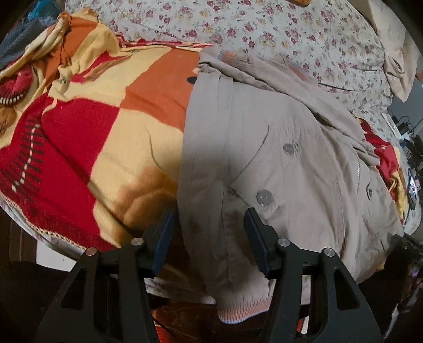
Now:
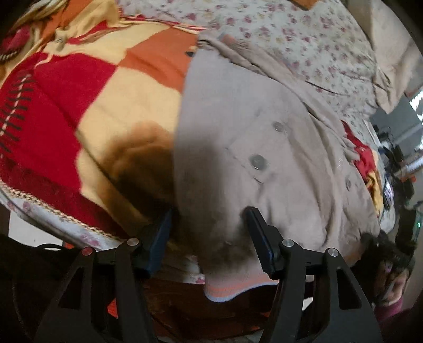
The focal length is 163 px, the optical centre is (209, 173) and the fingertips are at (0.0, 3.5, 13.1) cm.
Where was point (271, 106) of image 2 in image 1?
[279, 126]
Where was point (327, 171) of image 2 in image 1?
[342, 193]
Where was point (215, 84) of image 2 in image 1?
[218, 114]
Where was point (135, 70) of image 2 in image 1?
[136, 111]
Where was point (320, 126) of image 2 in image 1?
[334, 140]
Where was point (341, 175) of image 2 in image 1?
[359, 189]
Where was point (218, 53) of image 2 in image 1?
[220, 75]
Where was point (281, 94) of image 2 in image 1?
[291, 109]
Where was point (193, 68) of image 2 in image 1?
[194, 97]
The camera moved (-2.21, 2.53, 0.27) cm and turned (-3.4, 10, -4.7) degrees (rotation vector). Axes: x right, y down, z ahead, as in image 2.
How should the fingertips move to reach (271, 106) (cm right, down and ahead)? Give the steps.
Same point in image 1: (279, 126)
Lens distortion: large, but it has little effect on this depth
Corrected for the turn = (279, 126) rotated by (3.4, -10, 4.7) degrees = (252, 123)
Parallax in x = 252 - 271 = -19 px
Pixels from centre = 252 - 209 = 43 px
Depth = (focal length * move right - pixels from centre * move ahead) / parallax = (163 * (-2.21) - 43 * 0.27) / (-19) = (-360.23 - 11.61) / (-19) = -371.84 / (-19) = 19.6 cm
Right of the camera ≈ 8.4 cm
Down from the camera ≈ -9.0 cm
From the fingertips = (right, down, depth) - fingertips = (8.4, -9.0, 19.6) - (0.0, 3.5, 13.1) = (8.4, -12.5, 6.5) cm
Is that point where the fingertips would close? no
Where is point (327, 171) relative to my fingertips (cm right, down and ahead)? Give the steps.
Same point in image 1: (342, 193)
Lens distortion: too large to triangulate
Depth ≈ 16.1 cm
Right of the camera ≈ 14.4 cm
Down from the camera ≈ -0.2 cm
From the fingertips = (right, down, depth) - fingertips = (14.4, -0.2, 16.1) - (0.0, 3.5, 13.1) = (14.4, -3.7, 3.0) cm
Is that point where the fingertips would close? no
